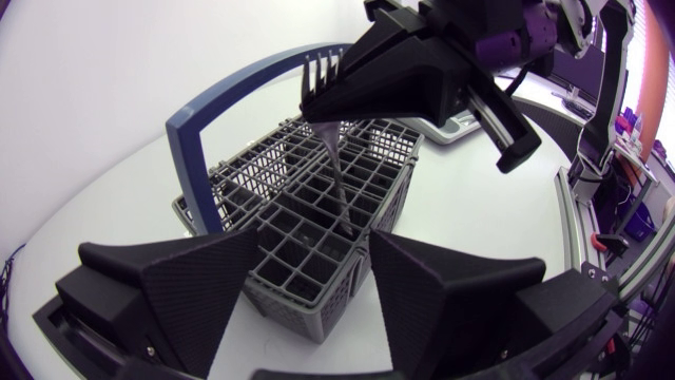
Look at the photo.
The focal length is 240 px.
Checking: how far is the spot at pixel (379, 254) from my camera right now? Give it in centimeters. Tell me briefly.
About 9.3 centimeters.
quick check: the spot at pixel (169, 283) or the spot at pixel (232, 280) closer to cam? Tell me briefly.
The spot at pixel (169, 283) is nearer.
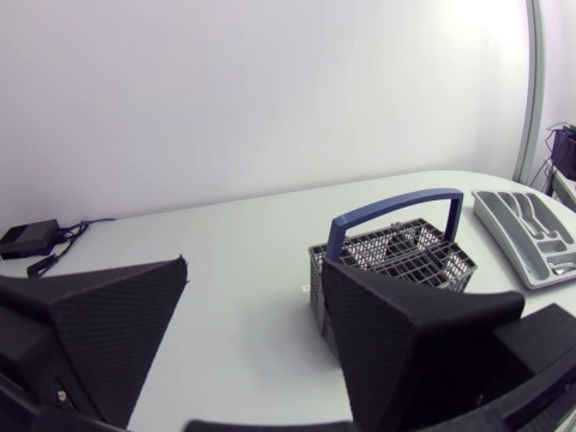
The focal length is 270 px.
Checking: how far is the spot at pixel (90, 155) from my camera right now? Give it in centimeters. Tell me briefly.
About 59.8 centimeters.
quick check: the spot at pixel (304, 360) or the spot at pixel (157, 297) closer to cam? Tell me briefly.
The spot at pixel (157, 297) is nearer.
